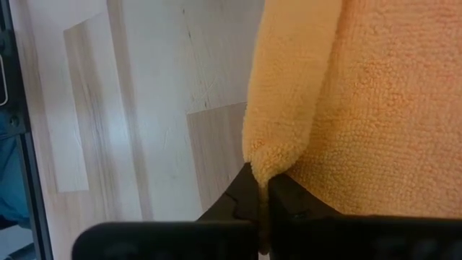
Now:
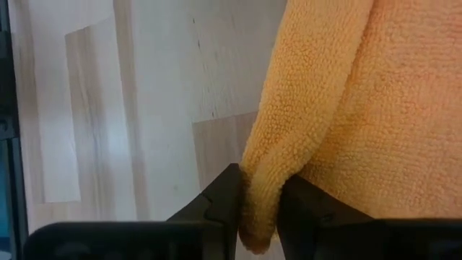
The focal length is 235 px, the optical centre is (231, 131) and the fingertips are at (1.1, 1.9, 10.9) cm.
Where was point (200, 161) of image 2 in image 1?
[196, 152]
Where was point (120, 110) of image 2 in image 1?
[118, 104]
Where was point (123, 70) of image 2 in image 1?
[119, 63]
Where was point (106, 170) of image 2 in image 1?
[110, 162]
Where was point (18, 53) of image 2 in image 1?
[22, 52]
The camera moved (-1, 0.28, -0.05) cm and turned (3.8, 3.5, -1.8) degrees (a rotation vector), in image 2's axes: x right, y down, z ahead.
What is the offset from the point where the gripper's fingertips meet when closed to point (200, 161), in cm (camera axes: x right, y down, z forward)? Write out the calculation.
Same point in image 1: (196, 152)
Lens distortion: small
Corrected for the turn = (196, 152) rotated by (-3.8, -3.5, 1.8) degrees = (180, 167)
Parallax in x = 180 - 200 = -20 px
Pixels from centre = 180 - 231 = -51 px
Depth = (focal length × move right - pixels from centre × move ahead) / parallax = (235 × (-1) - (-51) × (-0.05)) / (-20) = (-235 - 2.55) / (-20) = -237.55 / (-20) = 11.9 cm
Right of the camera = (x - centre x) × depth / focal length = (200 - 231) × 11.9 / 235 = -1.6 cm
Down from the camera = (y - centre y) × depth / focal length = (161 - 131) × 11.9 / 235 = 1.5 cm
Offset = (right, down, depth) - fingertips = (-1.6, 1.5, 11.9) - (1.1, 1.9, 10.9) = (-2.7, -0.4, 1.0) cm
If I closed now, would that point be between the fingertips? maybe
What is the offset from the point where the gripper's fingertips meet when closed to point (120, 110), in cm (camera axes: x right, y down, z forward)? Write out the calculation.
Same point in image 1: (118, 104)
Lens distortion: small
Corrected for the turn = (118, 104) rotated by (-3.8, -3.5, 1.8) degrees = (101, 115)
Parallax in x = 101 - 120 = -19 px
Pixels from centre = 101 - 231 = -130 px
Depth = (focal length × move right - pixels from centre × move ahead) / parallax = (235 × (-1) - (-130) × (-0.05)) / (-19) = (-235 - 6.5) / (-19) = -241.5 / (-19) = 12.7 cm
Right of the camera = (x - centre x) × depth / focal length = (120 - 231) × 12.7 / 235 = -6.0 cm
Down from the camera = (y - centre y) × depth / focal length = (110 - 131) × 12.7 / 235 = -1.1 cm
Offset = (right, down, depth) - fingertips = (-6.0, -1.1, 12.7) - (1.1, 1.9, 10.9) = (-7.1, -3.0, 1.8) cm
If I closed now, would that point be between the fingertips? no
